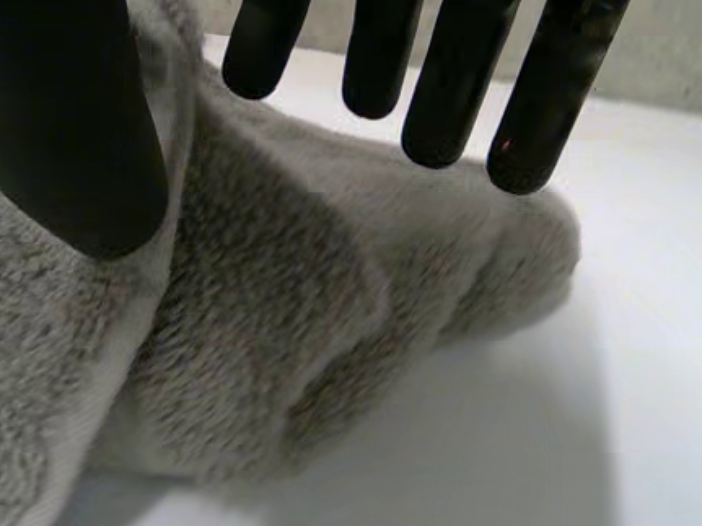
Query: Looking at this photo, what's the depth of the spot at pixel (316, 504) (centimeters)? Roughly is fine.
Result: Roughly 27 centimeters.
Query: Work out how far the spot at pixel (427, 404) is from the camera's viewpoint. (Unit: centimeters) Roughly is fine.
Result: Roughly 31 centimeters.
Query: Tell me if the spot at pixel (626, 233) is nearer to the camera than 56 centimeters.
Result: Yes.
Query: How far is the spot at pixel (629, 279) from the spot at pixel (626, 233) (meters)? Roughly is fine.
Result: Roughly 0.05 meters.
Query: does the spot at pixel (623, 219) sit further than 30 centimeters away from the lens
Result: Yes.
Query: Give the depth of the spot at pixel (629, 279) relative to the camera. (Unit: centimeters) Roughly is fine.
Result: Roughly 39 centimeters.
